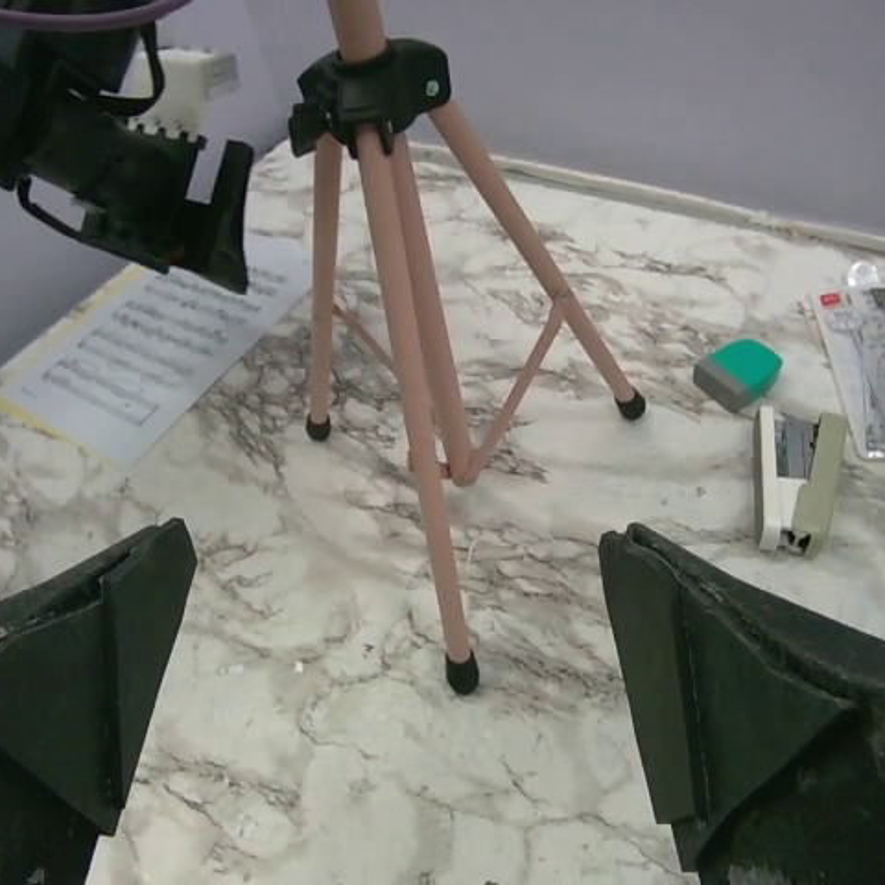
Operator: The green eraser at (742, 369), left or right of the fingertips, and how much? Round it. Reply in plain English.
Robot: 9 in right, approximately.
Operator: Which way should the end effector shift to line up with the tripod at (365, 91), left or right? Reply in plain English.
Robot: Confirmed: left.
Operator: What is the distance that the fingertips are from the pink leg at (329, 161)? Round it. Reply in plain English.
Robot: My estimate: 9 in.
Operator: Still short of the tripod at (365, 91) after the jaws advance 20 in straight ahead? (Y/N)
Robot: N
